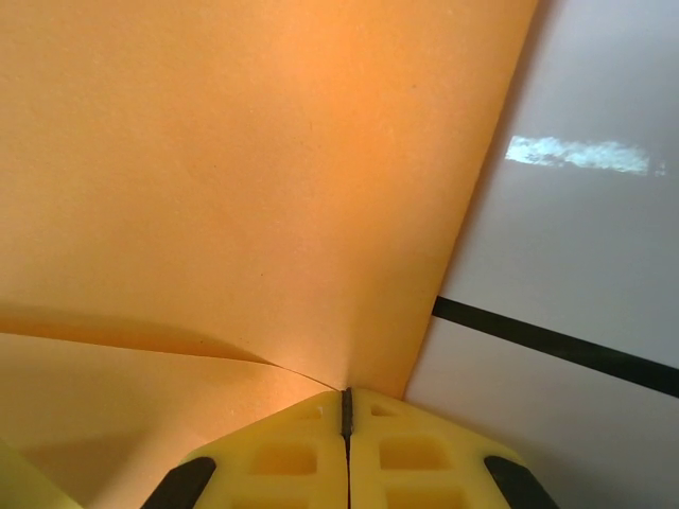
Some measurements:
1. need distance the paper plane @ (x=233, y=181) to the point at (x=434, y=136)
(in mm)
40 millimeters
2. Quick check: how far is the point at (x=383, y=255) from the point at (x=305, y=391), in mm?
42 millimeters
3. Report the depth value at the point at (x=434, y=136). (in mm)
65 millimeters
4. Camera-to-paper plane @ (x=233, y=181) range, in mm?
82 millimeters
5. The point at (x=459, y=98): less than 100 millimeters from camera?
Yes
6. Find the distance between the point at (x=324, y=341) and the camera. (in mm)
90 millimeters
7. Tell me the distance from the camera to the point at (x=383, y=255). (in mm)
76 millimeters
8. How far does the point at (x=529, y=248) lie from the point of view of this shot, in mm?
61 millimeters
